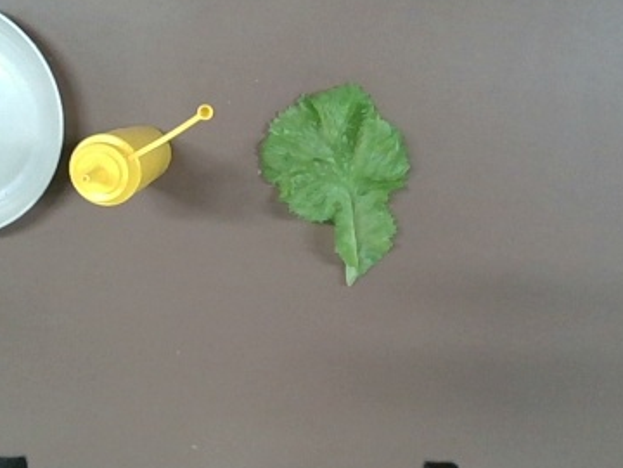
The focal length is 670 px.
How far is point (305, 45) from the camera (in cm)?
56.2
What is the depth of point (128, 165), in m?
0.432
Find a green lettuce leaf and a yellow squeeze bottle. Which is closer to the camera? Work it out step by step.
Green lettuce leaf: pixel (334, 160), depth ~ 56.9 cm
Yellow squeeze bottle: pixel (116, 162), depth ~ 42.9 cm
Depths: 42.9 < 56.9
Closer to the camera: yellow squeeze bottle
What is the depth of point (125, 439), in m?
0.636
